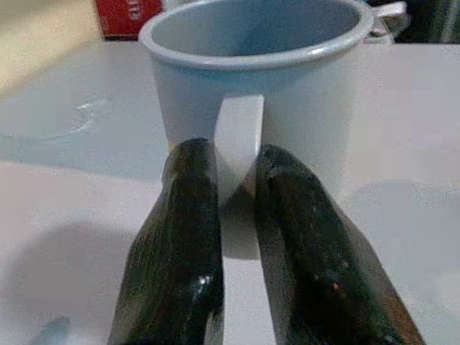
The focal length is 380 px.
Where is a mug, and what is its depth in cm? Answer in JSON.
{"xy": [234, 65], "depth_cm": 9.9}
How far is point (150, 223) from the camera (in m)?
0.068
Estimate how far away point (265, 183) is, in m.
0.077
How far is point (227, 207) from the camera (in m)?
0.090
